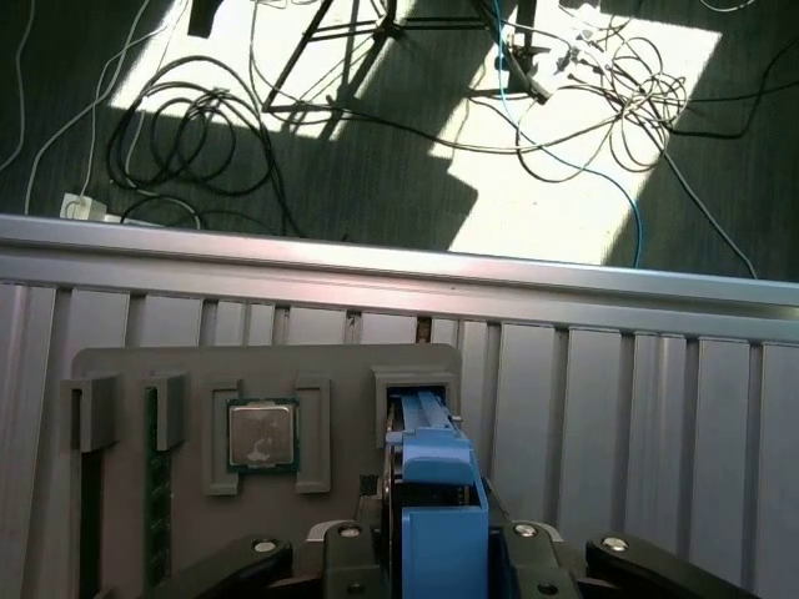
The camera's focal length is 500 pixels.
The true width of the small chip seen at (262, 427) is 0.03 m.
